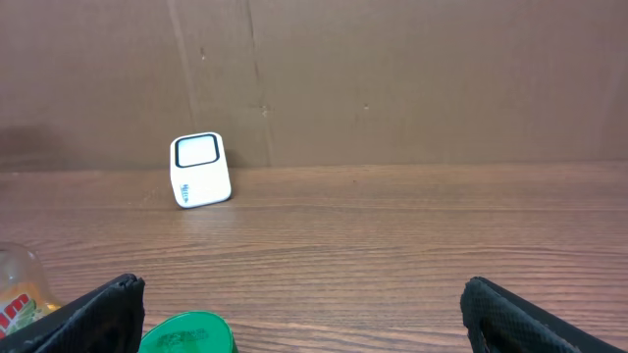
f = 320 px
Which way in the image would the bottle at (29, 302) need to slide to cover the green lid, left or right? Answer: right
A guess about which side of the bottle at (29, 302) the green lid is on turned out correct. Which side was guessed, right or left? Answer: right
